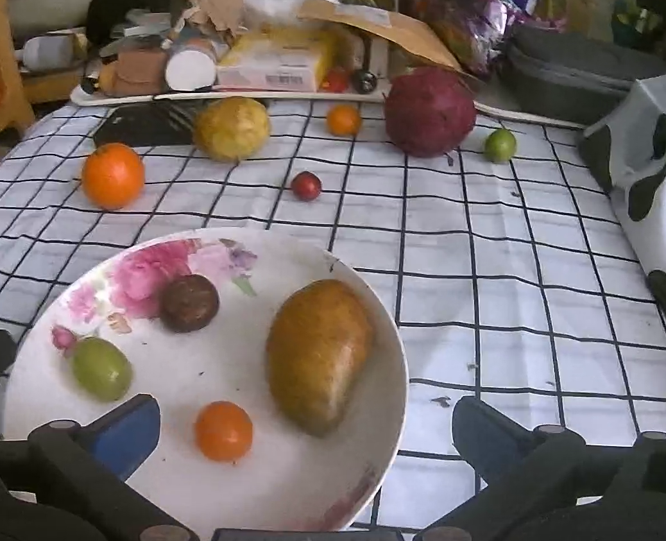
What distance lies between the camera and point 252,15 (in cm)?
50.9

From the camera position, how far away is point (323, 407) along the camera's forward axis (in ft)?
0.662

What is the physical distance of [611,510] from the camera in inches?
2.22

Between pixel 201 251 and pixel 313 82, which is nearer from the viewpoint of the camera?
pixel 201 251

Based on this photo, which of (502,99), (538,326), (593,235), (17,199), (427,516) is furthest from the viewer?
(502,99)

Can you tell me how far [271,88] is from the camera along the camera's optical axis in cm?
47.3

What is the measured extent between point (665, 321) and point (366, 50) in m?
0.392

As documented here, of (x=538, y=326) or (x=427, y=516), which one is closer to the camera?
(x=427, y=516)

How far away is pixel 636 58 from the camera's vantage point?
0.390 m

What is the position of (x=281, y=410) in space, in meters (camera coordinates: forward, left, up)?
(0.213, 0.023, -0.064)

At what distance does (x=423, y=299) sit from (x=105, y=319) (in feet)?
0.615

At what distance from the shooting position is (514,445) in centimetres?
9.8

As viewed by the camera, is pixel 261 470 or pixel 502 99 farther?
pixel 502 99

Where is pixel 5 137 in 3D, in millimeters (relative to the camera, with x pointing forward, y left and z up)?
(816, 686, 288)

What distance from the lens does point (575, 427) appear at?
0.710ft

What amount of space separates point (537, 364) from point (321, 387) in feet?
0.411

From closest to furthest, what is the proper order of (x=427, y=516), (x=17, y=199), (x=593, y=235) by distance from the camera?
(x=427, y=516)
(x=593, y=235)
(x=17, y=199)

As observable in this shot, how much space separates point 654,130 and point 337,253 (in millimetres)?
288

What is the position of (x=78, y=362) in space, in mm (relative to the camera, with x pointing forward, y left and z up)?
(216, 128, -46)

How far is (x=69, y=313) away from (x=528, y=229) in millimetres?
306

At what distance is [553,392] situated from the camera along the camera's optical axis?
0.233m

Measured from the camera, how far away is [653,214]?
0.950 ft

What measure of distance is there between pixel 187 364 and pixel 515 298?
0.639 feet
